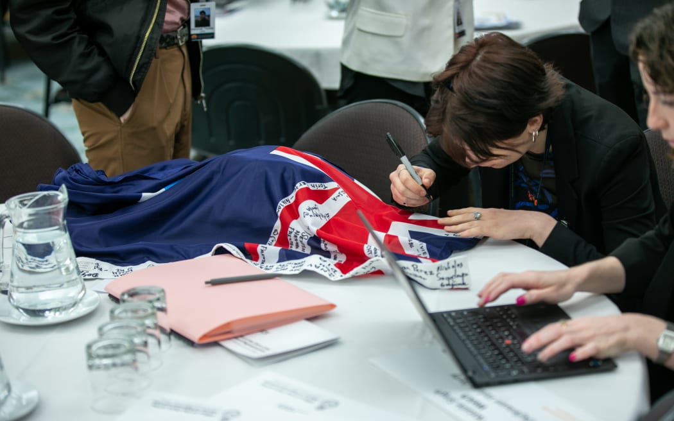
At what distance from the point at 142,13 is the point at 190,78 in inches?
15.8

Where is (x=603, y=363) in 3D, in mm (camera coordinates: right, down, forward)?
(397, 228, 1024)

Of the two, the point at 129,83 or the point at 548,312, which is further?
the point at 129,83

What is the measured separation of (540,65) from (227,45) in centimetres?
183

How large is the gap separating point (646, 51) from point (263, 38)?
8.47ft

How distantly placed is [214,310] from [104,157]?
4.31ft

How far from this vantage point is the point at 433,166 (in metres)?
1.84

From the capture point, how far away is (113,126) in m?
2.26

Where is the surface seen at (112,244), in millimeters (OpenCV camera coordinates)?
(-515, 79, 1572)

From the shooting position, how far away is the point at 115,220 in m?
1.60

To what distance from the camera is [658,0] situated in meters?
2.41

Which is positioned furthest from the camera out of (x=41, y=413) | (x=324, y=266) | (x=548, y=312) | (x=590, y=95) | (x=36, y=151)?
(x=36, y=151)

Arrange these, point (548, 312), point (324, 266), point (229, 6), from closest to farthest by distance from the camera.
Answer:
point (548, 312)
point (324, 266)
point (229, 6)

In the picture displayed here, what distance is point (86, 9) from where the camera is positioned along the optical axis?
2.14 meters

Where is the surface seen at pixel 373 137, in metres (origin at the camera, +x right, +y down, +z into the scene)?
(0.11, -0.22, 2.09)

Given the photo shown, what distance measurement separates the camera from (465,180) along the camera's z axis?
114 inches

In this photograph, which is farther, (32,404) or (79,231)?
(79,231)

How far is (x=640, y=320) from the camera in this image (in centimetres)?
107

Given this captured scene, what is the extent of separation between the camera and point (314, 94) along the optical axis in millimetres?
2992

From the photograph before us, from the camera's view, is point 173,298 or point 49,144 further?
point 49,144

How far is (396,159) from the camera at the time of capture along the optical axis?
6.73 ft

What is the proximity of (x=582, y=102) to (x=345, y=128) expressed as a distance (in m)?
0.75

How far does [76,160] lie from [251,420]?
56.9 inches
